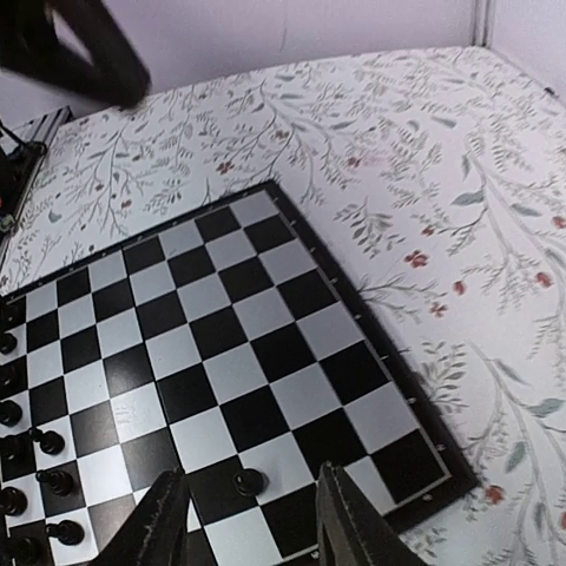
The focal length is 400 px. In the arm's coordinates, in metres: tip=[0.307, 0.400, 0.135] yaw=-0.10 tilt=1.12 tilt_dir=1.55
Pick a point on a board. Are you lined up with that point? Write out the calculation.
Board: pixel (211, 347)
Going straight down, the gripper lands at: (286, 517)
Gap right in the picture ≈ -0.041 m
Gap up in the picture ≈ 0.105 m
Picture right, in the arm's axes = (cos(yaw), sin(yaw)) = (cos(-0.10), sin(-0.10)) = (0.995, -0.100)
Picture up, in the arm's axes = (-sin(yaw), cos(yaw)) = (0.100, 0.995)
Move = gap right × picture right + gap up × picture up = -0.041 × (0.995, -0.100) + 0.105 × (0.100, 0.995) = (-0.030, 0.109) m
New position = tip + move = (0.307, 0.400) + (-0.030, 0.109) = (0.277, 0.509) m
Distance to move = √((-0.030)² + 0.109²) = 0.113 m
Lined up (within 0.02 m)? 0.113 ≥ 0.02, so no
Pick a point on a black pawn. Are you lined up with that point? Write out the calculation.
Black pawn: pixel (70, 533)
Going straight down, the gripper lands at: (286, 517)
Gap right in the picture ≈ -0.120 m
Gap up in the picture ≈ -0.014 m
Picture right, in the arm's axes = (cos(yaw), sin(yaw)) = (cos(-0.10), sin(-0.10)) = (0.995, -0.100)
Picture up, in the arm's axes = (-sin(yaw), cos(yaw)) = (0.100, 0.995)
Move = gap right × picture right + gap up × picture up = -0.120 × (0.995, -0.100) + (-0.014) × (0.100, 0.995) = (-0.121, -0.002) m
New position = tip + move = (0.307, 0.400) + (-0.121, -0.002) = (0.186, 0.398) m
Distance to move = √((-0.121)² + (-0.002)²) = 0.121 m
Lined up (within 0.02 m)? 0.121 ≥ 0.02, so no
